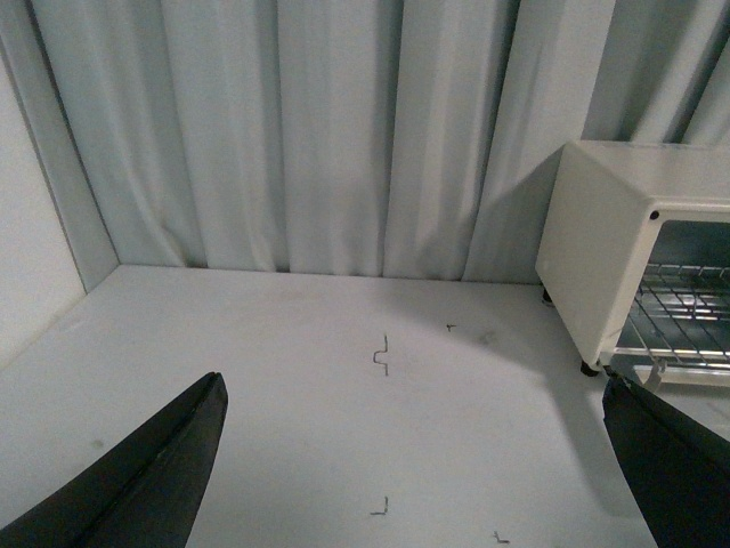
The distance between the lens and the point at (289, 182) is 55.9 centimeters.
In this image, the depth of the point at (212, 57) is roughly 48.5 centimeters.
The distance from the camera to the point at (127, 218) comes out to 60.1 centimeters.
The point at (329, 255) has a depth from the camera of 61.8 centimeters.
